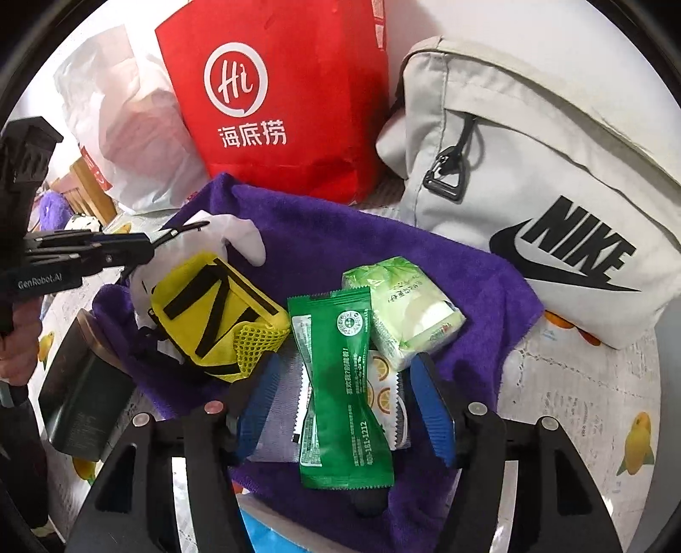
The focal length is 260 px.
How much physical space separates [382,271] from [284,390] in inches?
4.01

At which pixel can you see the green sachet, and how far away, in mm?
(341, 383), 144 mm

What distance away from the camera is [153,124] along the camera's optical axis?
0.742 feet

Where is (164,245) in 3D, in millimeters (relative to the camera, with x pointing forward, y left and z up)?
(176, 150, 36)

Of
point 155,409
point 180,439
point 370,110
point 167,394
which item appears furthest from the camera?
point 370,110

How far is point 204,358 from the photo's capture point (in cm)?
14.3

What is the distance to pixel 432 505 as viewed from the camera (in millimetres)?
90

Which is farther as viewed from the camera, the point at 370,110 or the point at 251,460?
the point at 370,110

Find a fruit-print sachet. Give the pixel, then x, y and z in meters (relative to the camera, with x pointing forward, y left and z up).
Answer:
(383, 391), at (0.147, -0.022, -0.061)

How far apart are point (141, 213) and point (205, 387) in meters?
0.369

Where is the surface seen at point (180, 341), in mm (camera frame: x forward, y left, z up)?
(150, 114, -36)

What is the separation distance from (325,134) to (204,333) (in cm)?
19.0

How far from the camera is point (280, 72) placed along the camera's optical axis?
0.159 metres

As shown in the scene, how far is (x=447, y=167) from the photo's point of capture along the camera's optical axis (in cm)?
16.2

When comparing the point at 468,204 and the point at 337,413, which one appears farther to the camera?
the point at 468,204

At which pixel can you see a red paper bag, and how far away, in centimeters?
(277,98), 18.2 centimeters

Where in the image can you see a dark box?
[81,404]

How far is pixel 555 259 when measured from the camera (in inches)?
5.45

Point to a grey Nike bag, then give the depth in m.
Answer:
(532, 170), 0.122 m

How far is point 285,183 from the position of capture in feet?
0.859

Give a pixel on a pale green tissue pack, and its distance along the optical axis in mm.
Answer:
(404, 311), 151 mm

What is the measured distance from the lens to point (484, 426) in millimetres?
64

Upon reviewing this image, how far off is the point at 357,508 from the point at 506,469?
0.325 ft
